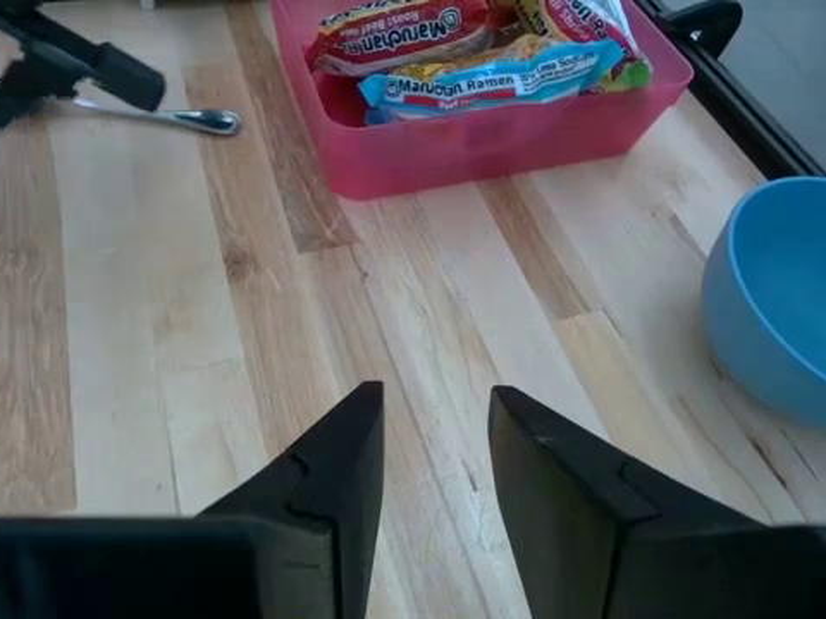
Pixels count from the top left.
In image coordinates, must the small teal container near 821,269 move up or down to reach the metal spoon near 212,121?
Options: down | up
up
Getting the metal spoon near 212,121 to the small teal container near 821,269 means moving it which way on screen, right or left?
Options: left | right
right
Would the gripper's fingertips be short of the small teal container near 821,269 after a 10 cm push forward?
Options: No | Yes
Yes
